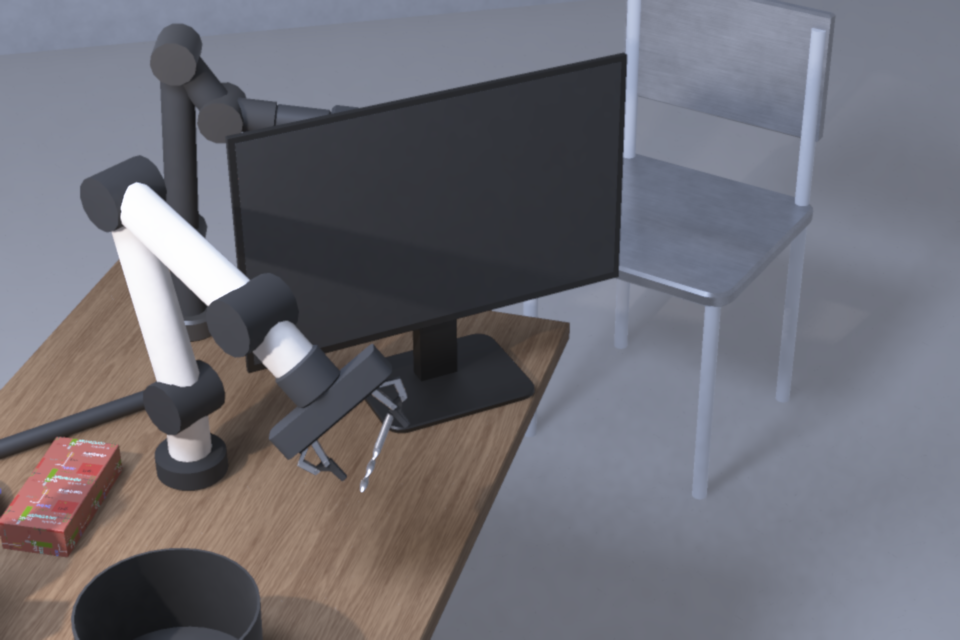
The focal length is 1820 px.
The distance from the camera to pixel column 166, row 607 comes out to two hundred six centimetres.
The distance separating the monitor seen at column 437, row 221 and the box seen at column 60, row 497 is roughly fifty-nine centimetres.
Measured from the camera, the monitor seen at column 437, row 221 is two hundred thirty-five centimetres away.
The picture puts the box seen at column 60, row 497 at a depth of two hundred twenty-two centimetres.
